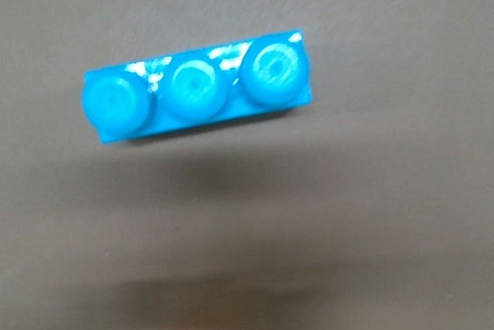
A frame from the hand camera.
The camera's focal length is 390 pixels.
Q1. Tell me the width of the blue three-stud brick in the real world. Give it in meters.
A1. Close to 0.029 meters.

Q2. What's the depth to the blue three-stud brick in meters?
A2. Maybe 0.154 meters.

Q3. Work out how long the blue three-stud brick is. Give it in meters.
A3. That's around 0.090 meters.

